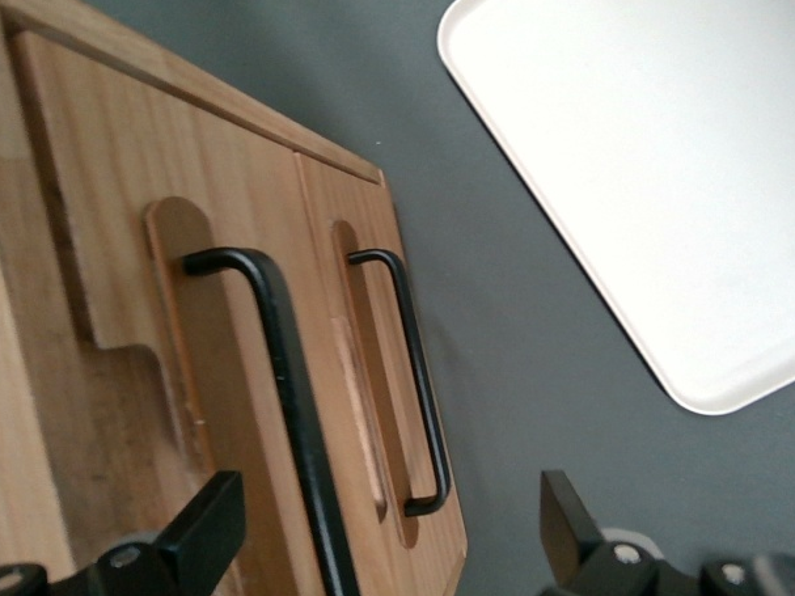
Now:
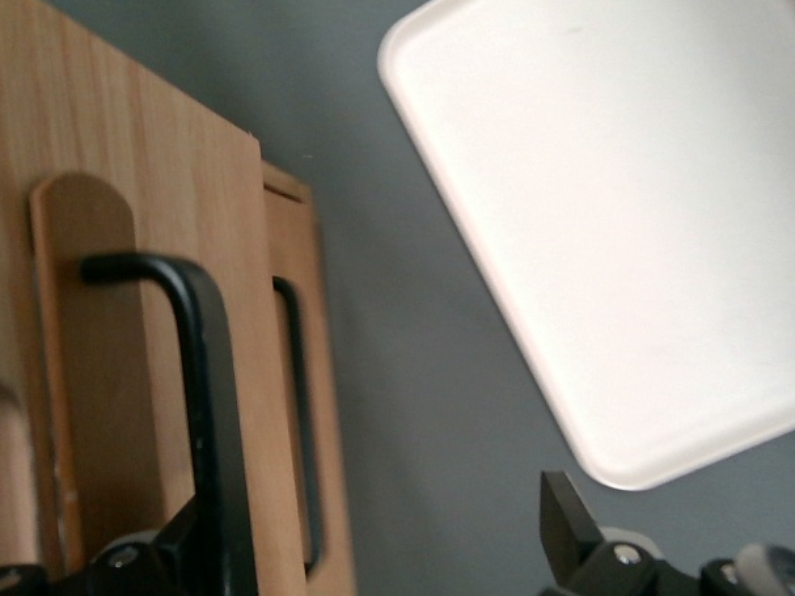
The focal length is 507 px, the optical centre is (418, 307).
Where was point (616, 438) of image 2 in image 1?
[699, 367]
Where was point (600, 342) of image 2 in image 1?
[675, 279]
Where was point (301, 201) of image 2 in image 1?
[378, 183]
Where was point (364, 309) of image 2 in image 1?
[448, 275]
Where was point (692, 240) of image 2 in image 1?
[758, 171]
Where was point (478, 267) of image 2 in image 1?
[551, 223]
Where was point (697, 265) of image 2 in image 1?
[765, 195]
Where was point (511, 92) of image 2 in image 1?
[565, 54]
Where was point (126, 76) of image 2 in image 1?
moved
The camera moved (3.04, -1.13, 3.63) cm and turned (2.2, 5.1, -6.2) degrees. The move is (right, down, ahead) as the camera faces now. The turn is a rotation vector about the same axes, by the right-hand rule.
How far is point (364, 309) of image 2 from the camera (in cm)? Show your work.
In image 1: (448, 275)
Lens distortion: small
Without the rotation = (448, 275) rotated by (-2.2, -5.1, 6.2) degrees = (405, 295)
Disparity in x = 405 - 364 = 41 px
Pixels from centre = 405 - 418 = -13 px
Depth = (focal length * move right - pixels from centre * move ahead) / disparity = (507 * 3.04 - (-13) * 3.63) / 41 = (1541.28 - (-47.19)) / 41 = 1588.47 / 41 = 38.7 cm
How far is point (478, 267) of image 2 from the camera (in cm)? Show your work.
In image 1: (551, 223)
Lens distortion: small
Without the rotation = (551, 223) rotated by (-2.2, -5.1, 6.2) degrees = (510, 256)
Disparity in x = 510 - 478 = 32 px
Pixels from centre = 510 - 418 = 92 px
Depth = (focal length * move right - pixels from centre * move ahead) / disparity = (507 * 3.04 - 92 * 3.63) / 32 = (1541.28 - 333.96) / 32 = 1207.32 / 32 = 37.7 cm
